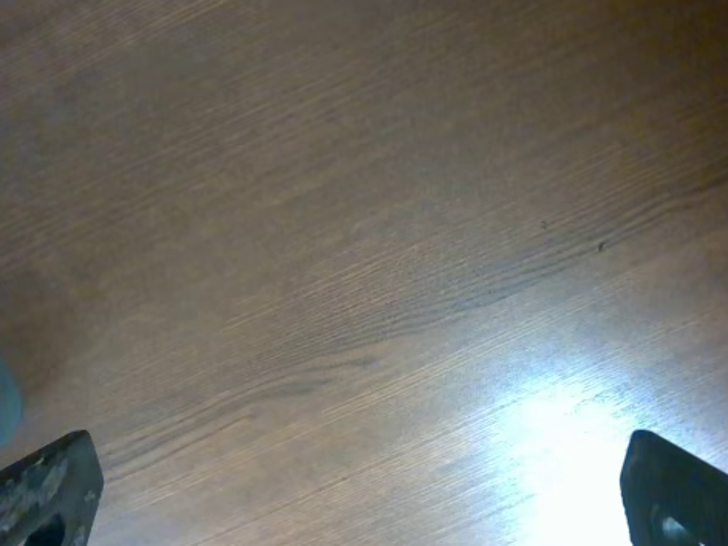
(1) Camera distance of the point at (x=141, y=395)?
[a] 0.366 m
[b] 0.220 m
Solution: a
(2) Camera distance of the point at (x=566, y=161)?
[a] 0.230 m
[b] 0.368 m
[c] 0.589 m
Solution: b
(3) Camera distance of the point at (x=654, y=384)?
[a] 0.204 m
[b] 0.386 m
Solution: b
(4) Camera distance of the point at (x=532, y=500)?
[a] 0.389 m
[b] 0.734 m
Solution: a
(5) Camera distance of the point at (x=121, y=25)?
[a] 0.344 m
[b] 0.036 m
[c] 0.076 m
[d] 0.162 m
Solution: a
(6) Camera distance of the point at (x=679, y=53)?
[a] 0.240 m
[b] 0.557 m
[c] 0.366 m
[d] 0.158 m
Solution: c
